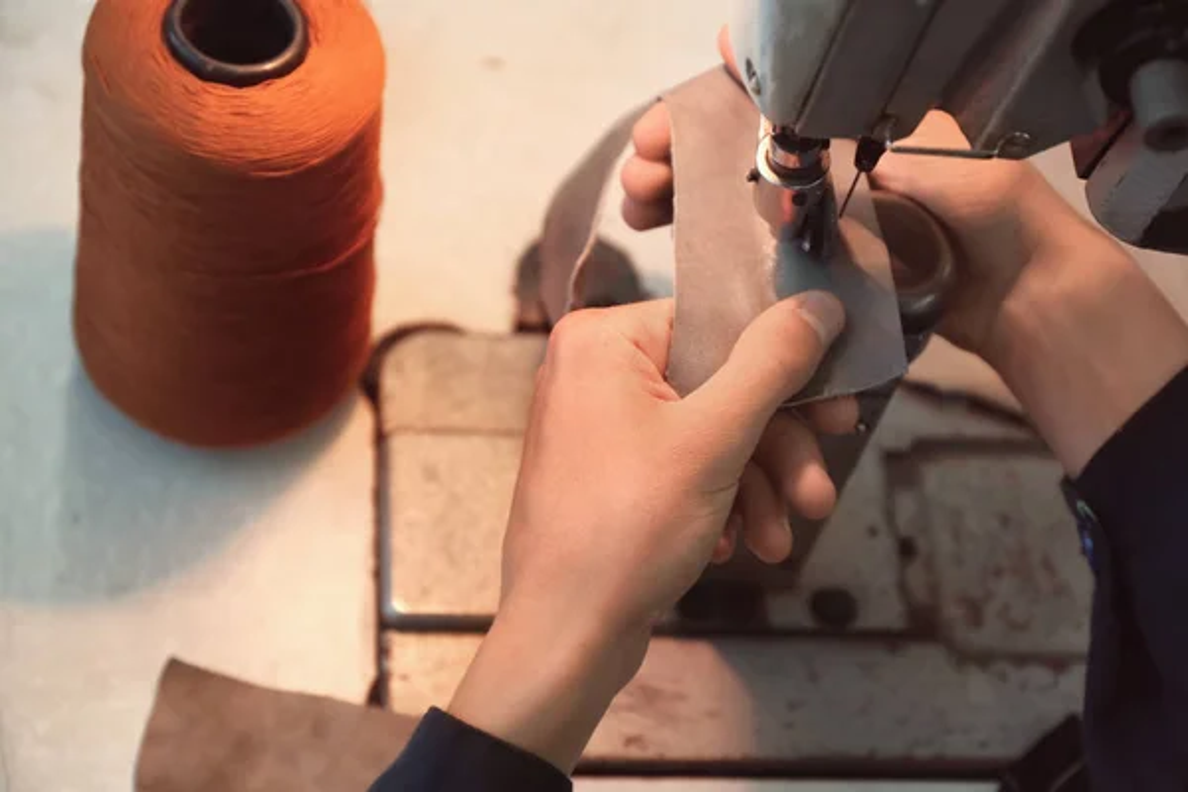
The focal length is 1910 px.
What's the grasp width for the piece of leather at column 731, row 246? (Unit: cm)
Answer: 9.1 cm
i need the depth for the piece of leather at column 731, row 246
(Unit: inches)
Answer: 23.9 in
